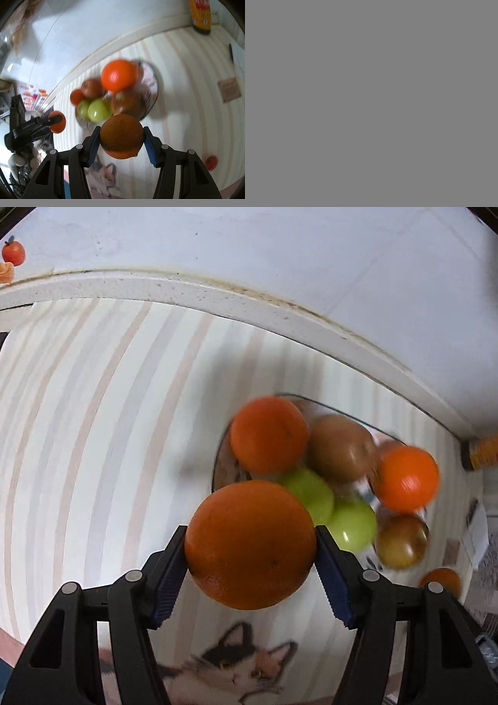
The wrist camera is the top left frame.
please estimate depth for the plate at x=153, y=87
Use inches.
Roughly 7 in.

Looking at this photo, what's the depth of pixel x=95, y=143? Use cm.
Roughly 9 cm.

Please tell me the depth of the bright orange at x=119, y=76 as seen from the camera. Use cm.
Roughly 17 cm.

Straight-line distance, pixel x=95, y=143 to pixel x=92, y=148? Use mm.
Roughly 12 mm.

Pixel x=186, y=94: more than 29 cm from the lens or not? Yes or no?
No.

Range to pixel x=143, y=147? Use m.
Roughly 0.19 m.

